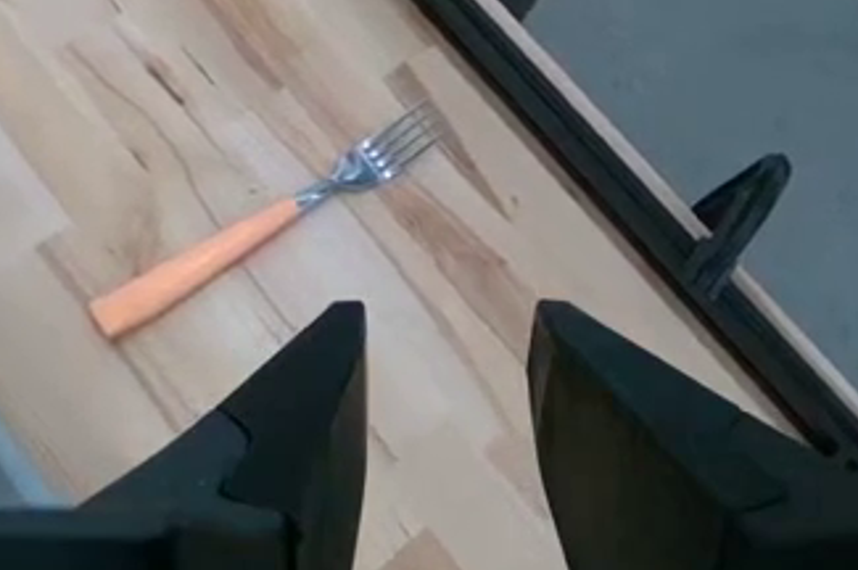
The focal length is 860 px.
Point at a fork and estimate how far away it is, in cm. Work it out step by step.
Position in the image: (373, 162)
Opposite edges: (99, 326), (437, 121)
Apparent size = √((437 - 99)² + (326 - 121)²) = 395 px
Actual size ≈ 20.7 cm
Distance = focal length × actual size / apparent size = 860 × 20.7 / 395 = 45.1 cm
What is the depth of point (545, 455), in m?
0.096
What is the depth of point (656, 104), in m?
1.555
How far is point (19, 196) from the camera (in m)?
0.415
